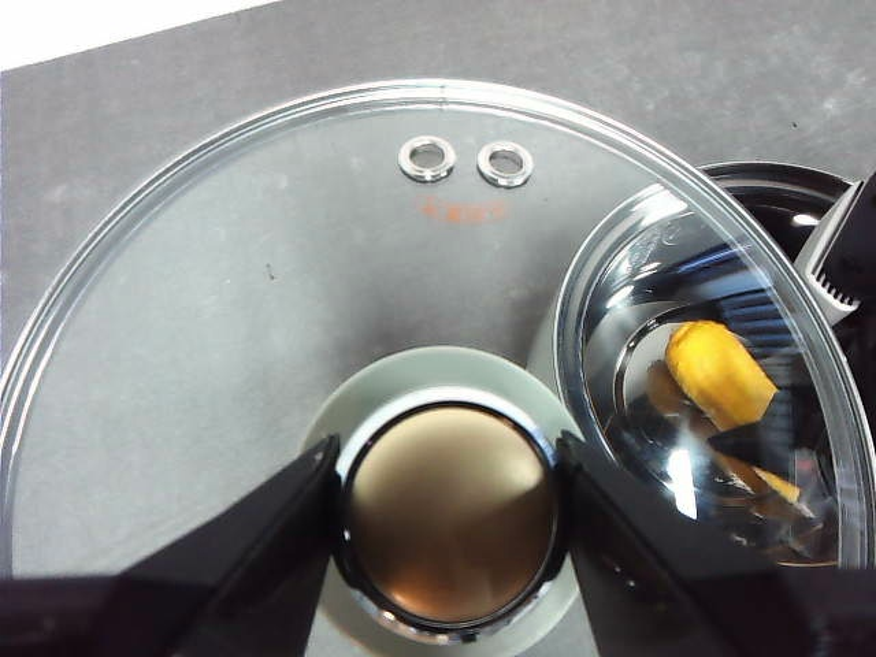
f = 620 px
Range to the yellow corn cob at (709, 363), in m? 0.381 metres
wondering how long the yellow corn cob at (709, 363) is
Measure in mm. 71 millimetres
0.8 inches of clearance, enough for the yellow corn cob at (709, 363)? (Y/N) N
